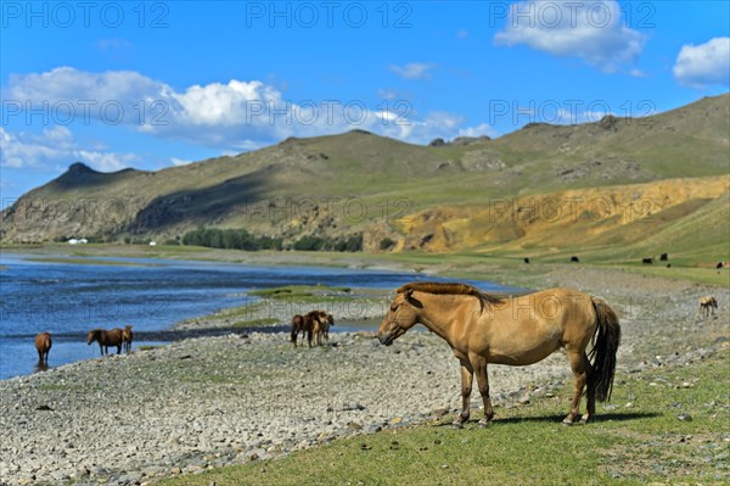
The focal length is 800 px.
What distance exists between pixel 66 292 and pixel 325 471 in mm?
67599

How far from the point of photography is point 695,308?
47969mm

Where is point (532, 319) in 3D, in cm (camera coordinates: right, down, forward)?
(313, 143, 1502)

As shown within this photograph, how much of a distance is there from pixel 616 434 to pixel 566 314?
2295 mm

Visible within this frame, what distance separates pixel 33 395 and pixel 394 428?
489 inches

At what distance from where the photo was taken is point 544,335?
49.0ft

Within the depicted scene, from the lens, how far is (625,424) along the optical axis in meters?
14.7

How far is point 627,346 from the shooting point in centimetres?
3216

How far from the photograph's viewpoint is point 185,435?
18375 millimetres

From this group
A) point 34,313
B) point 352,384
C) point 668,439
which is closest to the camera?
point 668,439

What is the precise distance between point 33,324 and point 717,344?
3929 centimetres

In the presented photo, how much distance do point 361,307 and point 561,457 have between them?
46.7 m

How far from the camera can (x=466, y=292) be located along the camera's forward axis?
616 inches

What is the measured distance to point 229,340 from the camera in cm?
3728

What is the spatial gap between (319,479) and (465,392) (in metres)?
3.89

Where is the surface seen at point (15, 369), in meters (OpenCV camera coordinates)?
(-14.08, 5.09, 32.34)

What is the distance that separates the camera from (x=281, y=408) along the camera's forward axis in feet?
70.8

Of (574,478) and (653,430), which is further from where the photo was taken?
(653,430)

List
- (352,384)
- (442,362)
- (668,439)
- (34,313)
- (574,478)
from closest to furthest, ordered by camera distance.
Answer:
1. (574,478)
2. (668,439)
3. (352,384)
4. (442,362)
5. (34,313)

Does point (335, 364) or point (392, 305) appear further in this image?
point (335, 364)

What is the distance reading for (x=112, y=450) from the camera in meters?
17.2

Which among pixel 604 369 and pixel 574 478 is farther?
pixel 604 369

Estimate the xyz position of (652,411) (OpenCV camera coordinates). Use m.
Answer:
(5.64, 3.29, 15.74)
